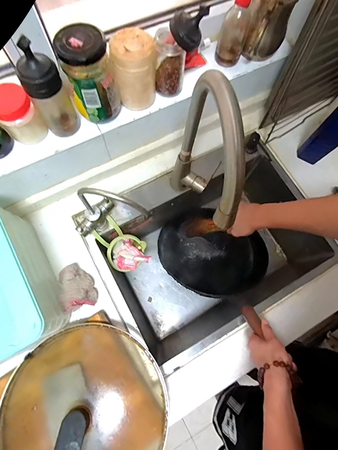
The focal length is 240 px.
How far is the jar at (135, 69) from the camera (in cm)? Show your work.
Opposite edges: (131, 27), (136, 111)
True size ≈ 17.1 cm
Size in the image = √((136 − 131)² + (111 − 27)²) = 84 px
Depth = focal length × true size ÷ size in the image = 240 × 17.1 ÷ 84 = 48.9 cm
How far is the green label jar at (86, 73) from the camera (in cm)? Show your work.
Opposite edges: (71, 24), (109, 122)
True size ≈ 20.1 cm
Size in the image = √((109 − 71)² + (122 − 24)²) = 105 px
Depth = focal length × true size ÷ size in the image = 240 × 20.1 ÷ 105 = 45.9 cm
